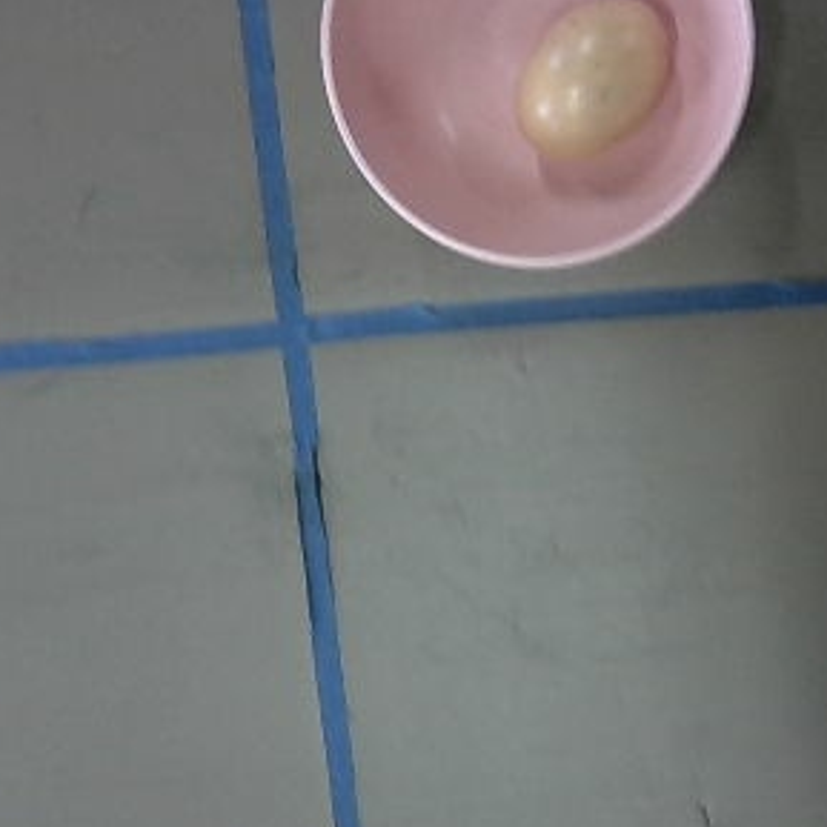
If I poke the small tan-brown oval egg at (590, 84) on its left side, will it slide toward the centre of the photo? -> no
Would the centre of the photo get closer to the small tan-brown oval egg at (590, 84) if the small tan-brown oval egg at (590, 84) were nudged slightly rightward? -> no
